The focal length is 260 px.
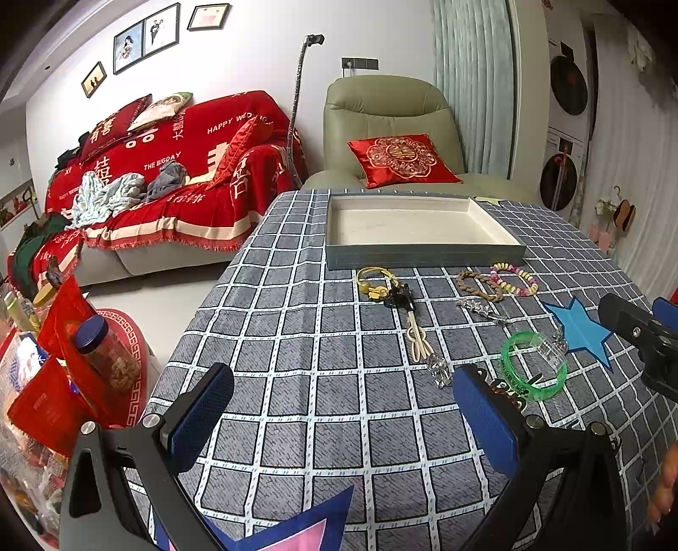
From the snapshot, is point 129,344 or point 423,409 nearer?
point 423,409

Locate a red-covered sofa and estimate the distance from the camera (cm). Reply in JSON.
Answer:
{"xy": [194, 147], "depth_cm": 127.7}

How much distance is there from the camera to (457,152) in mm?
1246

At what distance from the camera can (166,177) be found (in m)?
1.165

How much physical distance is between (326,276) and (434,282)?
0.434 ft

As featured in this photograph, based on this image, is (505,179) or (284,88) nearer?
(505,179)

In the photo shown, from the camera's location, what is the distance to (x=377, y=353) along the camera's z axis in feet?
0.743

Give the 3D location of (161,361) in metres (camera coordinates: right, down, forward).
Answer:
(-0.751, 0.299, 0.871)

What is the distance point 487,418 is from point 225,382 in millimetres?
101

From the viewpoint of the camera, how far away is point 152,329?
1006 mm

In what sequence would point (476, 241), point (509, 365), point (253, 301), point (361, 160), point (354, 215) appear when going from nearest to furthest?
1. point (509, 365)
2. point (253, 301)
3. point (476, 241)
4. point (354, 215)
5. point (361, 160)

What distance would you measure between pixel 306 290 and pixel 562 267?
1.370ft

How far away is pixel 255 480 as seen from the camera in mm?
137

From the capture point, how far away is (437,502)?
12.0 centimetres

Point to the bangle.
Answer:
(533,365)

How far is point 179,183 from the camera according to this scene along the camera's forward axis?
3.977 feet

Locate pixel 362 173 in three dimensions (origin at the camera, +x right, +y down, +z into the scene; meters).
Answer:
(0.100, -0.562, 1.169)

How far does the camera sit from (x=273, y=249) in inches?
15.00

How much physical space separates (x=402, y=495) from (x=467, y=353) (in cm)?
14.0
